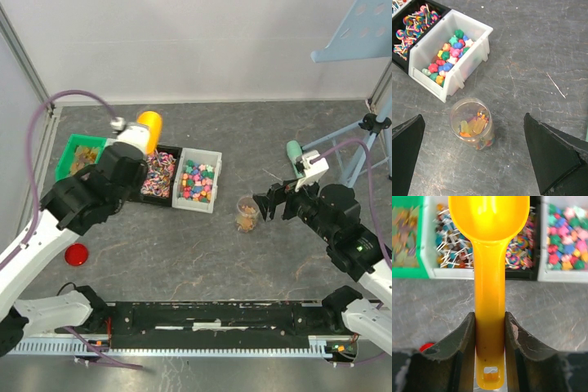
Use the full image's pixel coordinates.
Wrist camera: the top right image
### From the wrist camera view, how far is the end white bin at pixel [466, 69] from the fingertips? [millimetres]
That's about 248mm.

